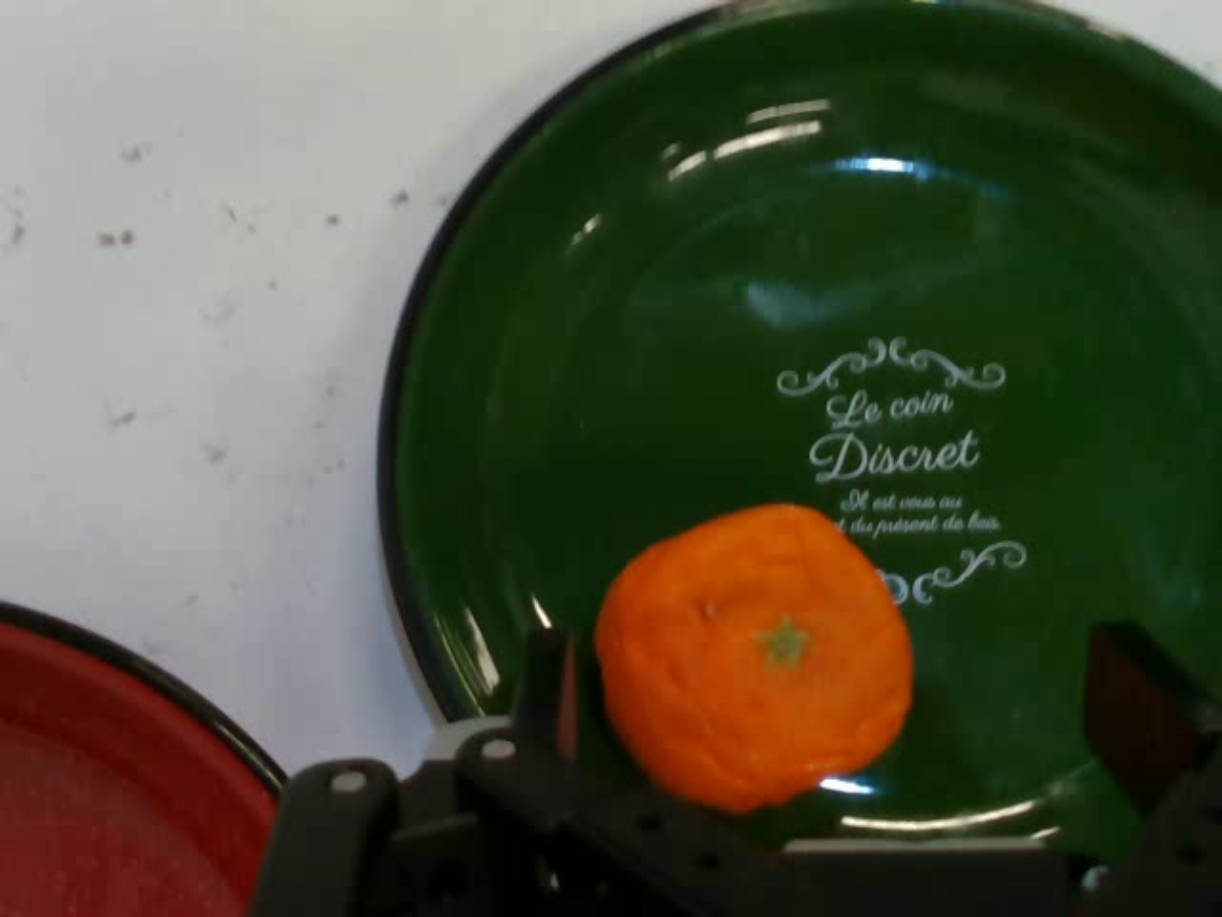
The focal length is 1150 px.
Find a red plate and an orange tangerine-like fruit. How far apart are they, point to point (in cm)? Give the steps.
Red plate: at (98, 763), depth ≈ 24.2 cm
Orange tangerine-like fruit: at (757, 656), depth ≈ 21.4 cm
Gap in the image plane ≈ 13.6 cm
Depth gap = 24.2 - 21.4 = 2.8 cm
Total distance = sqrt(gap in the image plane^2 + depth gap^2) = sqrt(13.6^2 + 2.8^2) = 13.9 cm
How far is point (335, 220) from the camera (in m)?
0.297
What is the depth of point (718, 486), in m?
0.272
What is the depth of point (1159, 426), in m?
0.274
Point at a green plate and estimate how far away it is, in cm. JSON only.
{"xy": [573, 381], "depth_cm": 27.7}
